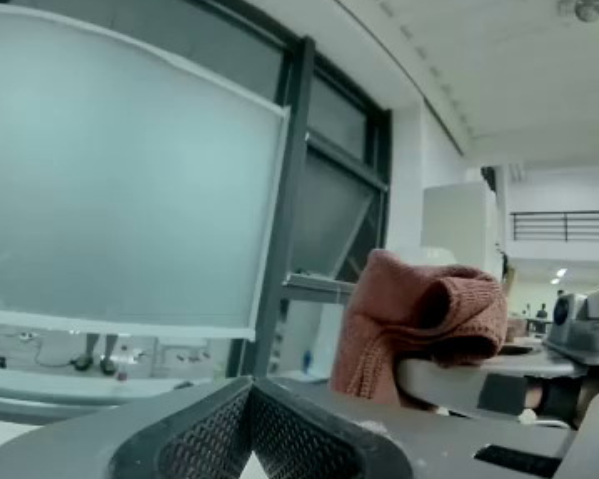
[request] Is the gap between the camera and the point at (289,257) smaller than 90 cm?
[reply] no
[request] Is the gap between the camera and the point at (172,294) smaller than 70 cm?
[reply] no
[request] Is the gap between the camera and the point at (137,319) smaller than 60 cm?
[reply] no
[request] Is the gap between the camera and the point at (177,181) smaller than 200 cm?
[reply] yes
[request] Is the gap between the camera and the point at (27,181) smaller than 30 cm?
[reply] no
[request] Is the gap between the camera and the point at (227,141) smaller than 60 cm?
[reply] no
